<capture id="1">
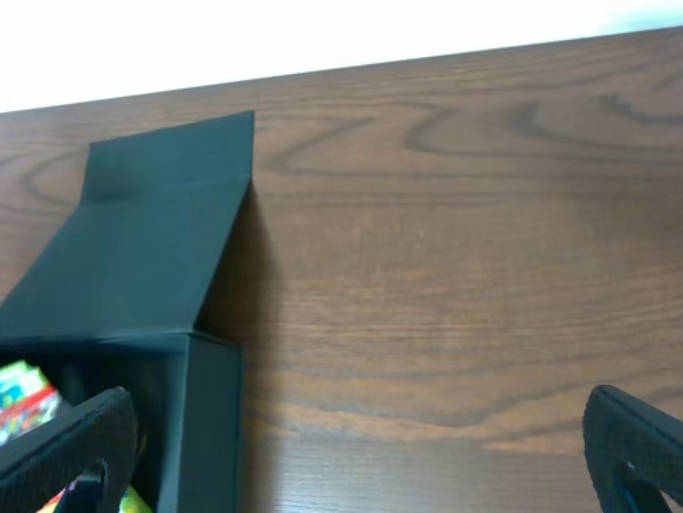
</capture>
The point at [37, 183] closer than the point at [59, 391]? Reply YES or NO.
NO

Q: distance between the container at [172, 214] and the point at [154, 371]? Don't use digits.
Six inches

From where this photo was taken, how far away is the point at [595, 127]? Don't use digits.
Fifteen inches

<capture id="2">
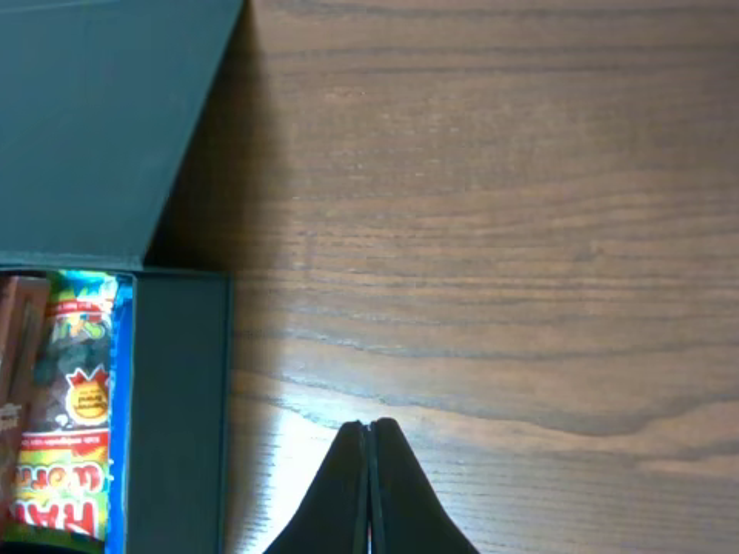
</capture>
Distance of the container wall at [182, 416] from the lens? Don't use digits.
Ten inches

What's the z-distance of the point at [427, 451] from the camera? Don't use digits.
Ten inches

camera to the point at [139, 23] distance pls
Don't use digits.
Eleven inches

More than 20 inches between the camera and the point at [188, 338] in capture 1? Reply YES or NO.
NO

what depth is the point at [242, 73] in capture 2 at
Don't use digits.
Eleven inches

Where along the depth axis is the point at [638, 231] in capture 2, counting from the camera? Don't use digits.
Nine inches

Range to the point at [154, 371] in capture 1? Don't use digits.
Sixteen inches

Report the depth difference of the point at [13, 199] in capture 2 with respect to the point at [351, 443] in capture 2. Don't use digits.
Six inches

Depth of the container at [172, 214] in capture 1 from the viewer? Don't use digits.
Seventeen inches

